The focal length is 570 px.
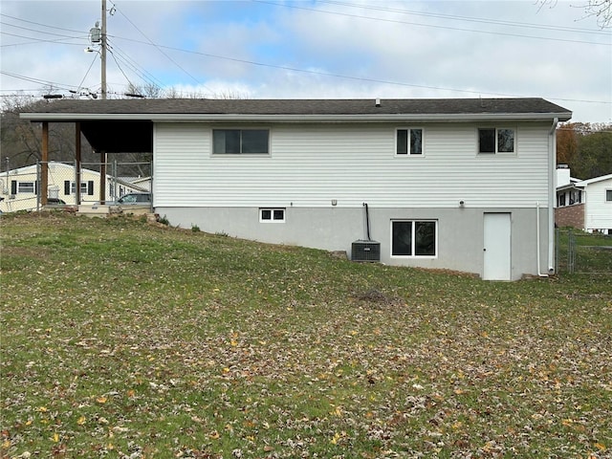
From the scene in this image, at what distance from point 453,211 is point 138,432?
13637mm

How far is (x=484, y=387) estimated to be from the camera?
6.40 m

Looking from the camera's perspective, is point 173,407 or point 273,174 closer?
point 173,407

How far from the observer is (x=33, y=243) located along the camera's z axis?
12.5m

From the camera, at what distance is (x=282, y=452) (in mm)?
4527

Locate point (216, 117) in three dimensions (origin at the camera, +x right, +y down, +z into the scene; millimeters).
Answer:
(-2593, -3258, 16422)

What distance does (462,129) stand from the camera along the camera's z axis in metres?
16.8

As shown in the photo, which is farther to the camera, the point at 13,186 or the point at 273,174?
the point at 13,186

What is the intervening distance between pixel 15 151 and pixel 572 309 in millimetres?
44498

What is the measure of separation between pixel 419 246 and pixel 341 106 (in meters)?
5.13

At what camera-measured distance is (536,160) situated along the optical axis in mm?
16703

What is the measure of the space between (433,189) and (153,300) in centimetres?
1020

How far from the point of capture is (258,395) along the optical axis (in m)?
5.70

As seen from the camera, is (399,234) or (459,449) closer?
(459,449)

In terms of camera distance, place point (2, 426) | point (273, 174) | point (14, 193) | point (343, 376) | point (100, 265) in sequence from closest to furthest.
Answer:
point (2, 426) < point (343, 376) < point (100, 265) < point (273, 174) < point (14, 193)

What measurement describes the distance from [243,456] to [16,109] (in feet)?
137

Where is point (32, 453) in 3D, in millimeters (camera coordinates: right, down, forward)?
(-2040, 1675, 4230)

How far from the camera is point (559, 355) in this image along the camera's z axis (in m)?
7.92

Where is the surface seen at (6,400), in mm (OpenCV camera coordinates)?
(-2690, 1532, 5082)

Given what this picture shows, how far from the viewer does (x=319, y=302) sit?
1033cm

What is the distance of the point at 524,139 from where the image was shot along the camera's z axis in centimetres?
1670

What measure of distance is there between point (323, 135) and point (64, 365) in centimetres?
1213

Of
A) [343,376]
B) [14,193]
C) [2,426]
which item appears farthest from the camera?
[14,193]
